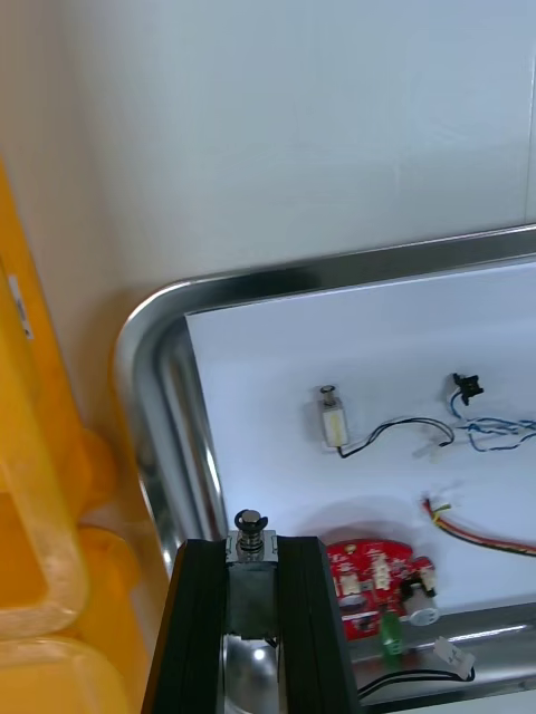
Depth-wise, the spot at pixel (436, 186) or the metal tray located at (336, 266): which comes first?
Answer: metal tray located at (336, 266)
What's the distance between the circuit board located at (370, 569) and the metal tray located at (336, 266)? (in mm)
Answer: 166
Does the circuit board located at (370, 569) lie farther from the camera than the spot at pixel (69, 28)? Return a boolean.
Answer: True
